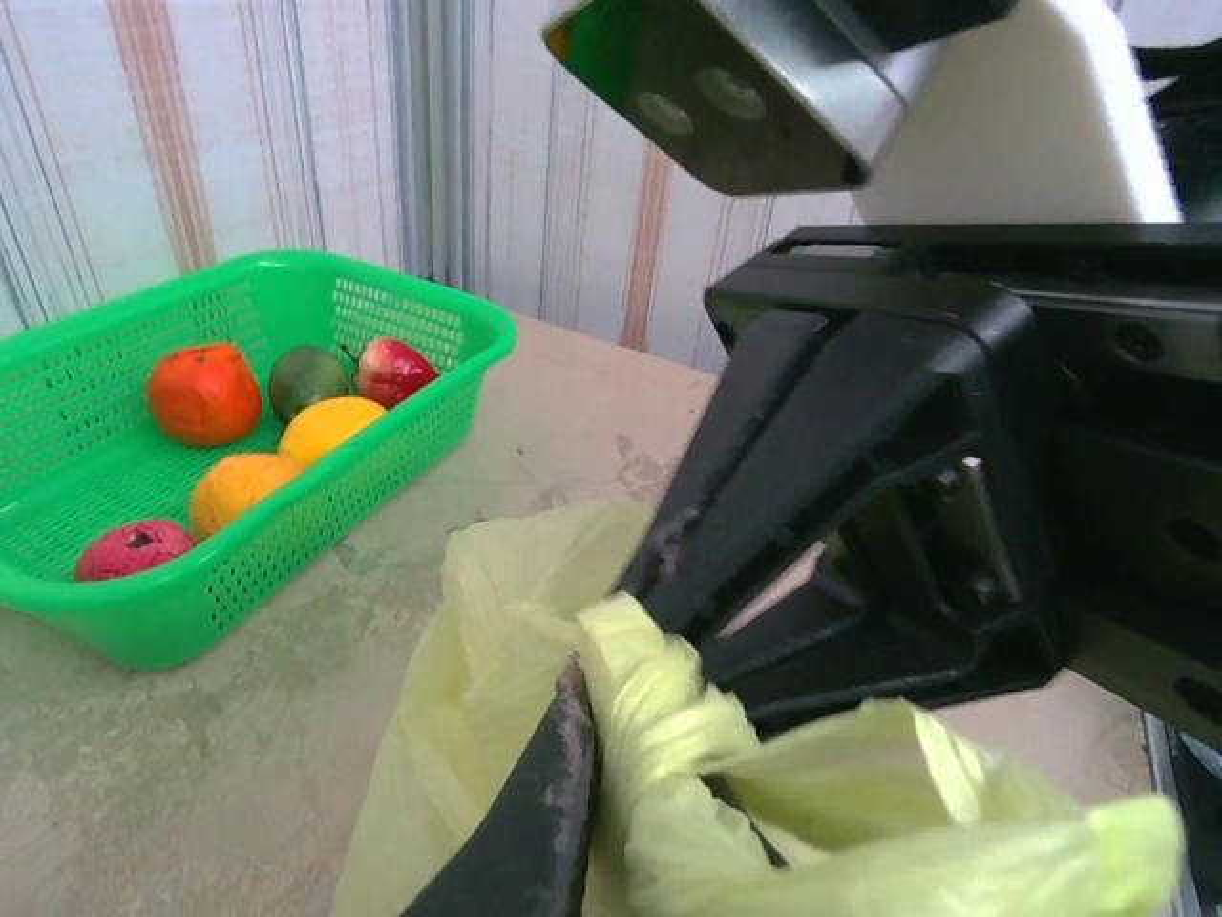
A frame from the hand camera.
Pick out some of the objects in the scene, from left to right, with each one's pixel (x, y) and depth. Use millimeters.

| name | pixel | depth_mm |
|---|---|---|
| green plastic basket | [83, 453] | 520 |
| pink round fruit | [136, 547] | 387 |
| orange tomato | [207, 396] | 525 |
| yellow orange fruit | [235, 484] | 430 |
| green avocado | [304, 377] | 553 |
| yellow orange fruit | [321, 426] | 496 |
| red apple | [390, 371] | 585 |

